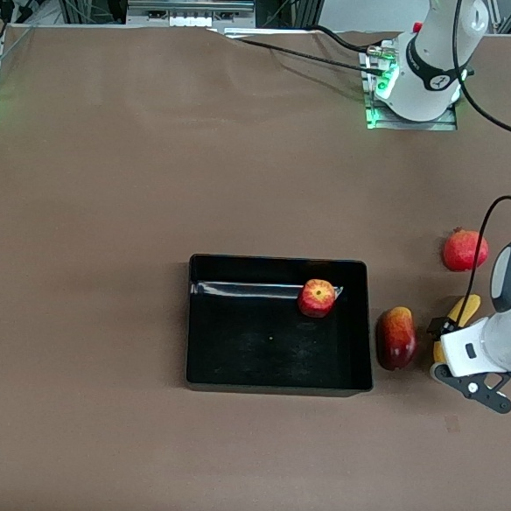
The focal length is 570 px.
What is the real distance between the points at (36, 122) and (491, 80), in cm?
102.6
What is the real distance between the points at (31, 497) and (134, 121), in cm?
79.8
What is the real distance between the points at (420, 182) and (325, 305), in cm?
39.0
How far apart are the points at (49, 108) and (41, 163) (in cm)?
14.4
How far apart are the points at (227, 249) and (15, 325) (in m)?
0.446
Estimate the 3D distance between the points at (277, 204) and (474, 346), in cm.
52.0
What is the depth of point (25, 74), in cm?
129.9
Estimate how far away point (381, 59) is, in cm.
127.6
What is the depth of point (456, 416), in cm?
105.2
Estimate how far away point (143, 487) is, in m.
1.011
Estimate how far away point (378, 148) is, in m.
1.233
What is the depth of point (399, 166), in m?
1.216
